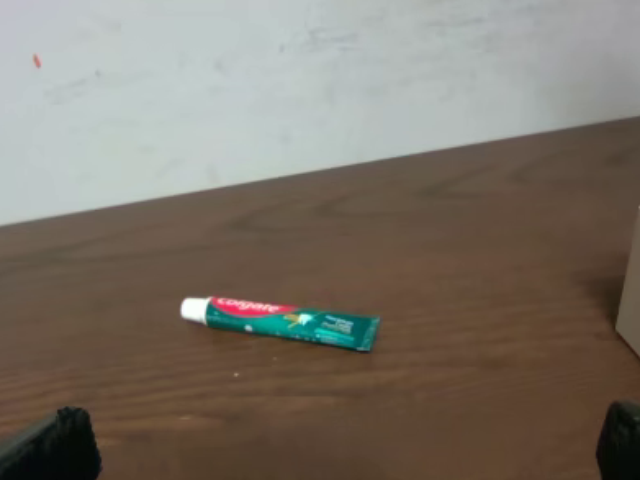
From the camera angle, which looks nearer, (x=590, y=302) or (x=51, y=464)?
(x=51, y=464)

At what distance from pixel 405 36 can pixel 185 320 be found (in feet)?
1.212

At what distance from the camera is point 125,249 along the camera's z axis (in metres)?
0.527

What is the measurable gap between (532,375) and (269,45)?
0.412 meters

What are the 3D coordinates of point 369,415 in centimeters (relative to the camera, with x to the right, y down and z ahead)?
(2.9, 10.4, 31.3)

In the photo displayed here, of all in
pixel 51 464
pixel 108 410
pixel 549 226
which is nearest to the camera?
pixel 51 464

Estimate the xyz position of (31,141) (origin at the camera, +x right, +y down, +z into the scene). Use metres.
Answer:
(-0.310, -0.106, 0.578)

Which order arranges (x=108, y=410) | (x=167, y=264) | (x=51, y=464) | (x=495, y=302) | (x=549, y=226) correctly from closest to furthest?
(x=51, y=464)
(x=108, y=410)
(x=495, y=302)
(x=549, y=226)
(x=167, y=264)

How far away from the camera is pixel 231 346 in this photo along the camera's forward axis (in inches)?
15.12

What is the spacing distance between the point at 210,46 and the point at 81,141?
0.177 metres

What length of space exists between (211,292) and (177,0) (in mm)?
294

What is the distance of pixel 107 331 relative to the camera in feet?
1.374

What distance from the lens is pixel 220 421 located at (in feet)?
1.068

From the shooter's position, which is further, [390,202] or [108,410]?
[390,202]

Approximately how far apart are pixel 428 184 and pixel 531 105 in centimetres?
17.4

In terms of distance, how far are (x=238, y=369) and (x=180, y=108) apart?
0.328 metres

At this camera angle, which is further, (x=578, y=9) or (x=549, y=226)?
(x=578, y=9)

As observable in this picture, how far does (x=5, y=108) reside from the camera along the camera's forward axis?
1.834 ft

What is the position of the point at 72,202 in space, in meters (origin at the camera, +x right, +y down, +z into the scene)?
(-0.284, -0.043, 0.617)

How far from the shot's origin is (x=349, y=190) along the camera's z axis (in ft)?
1.868

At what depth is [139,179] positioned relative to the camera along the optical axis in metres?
0.611

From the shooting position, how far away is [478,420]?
0.298 m

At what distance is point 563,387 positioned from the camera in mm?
309
